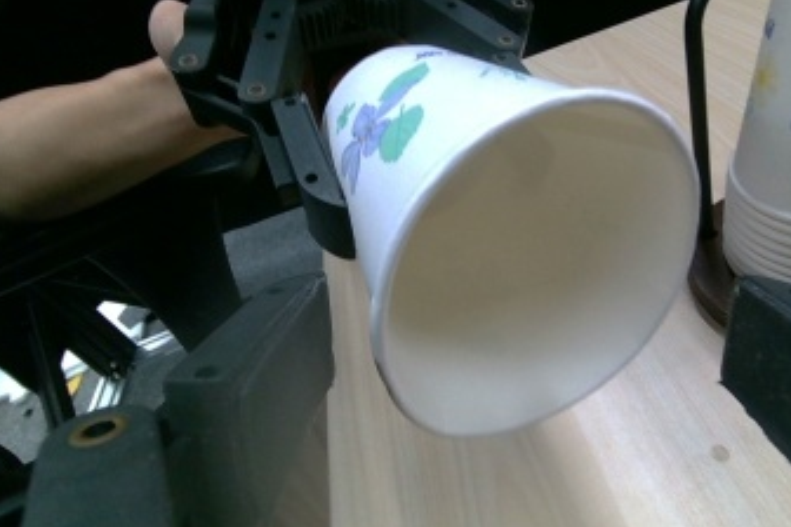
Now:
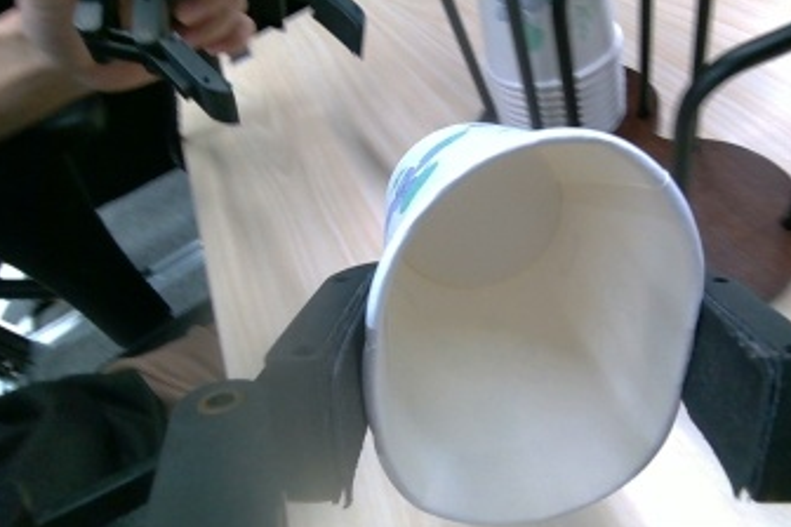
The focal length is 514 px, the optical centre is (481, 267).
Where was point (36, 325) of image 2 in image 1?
[145, 333]
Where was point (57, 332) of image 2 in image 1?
[160, 343]
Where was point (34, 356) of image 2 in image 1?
[136, 361]
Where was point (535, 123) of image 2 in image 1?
out of view
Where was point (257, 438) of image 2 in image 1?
on the gripper
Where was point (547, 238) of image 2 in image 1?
out of view
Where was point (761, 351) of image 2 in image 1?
on the gripper
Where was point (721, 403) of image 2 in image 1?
on the gripper
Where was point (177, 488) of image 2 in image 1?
on the gripper
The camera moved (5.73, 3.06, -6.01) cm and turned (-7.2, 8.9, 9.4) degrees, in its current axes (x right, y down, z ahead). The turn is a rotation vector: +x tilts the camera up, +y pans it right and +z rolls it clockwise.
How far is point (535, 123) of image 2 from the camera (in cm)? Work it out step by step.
Match in image 1: out of view, so can't triangulate
Depth ≈ 25.0 cm
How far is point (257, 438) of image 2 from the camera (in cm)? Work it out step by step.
Match in image 1: it moves with the camera, so can't triangulate
Depth ≈ 5.8 cm
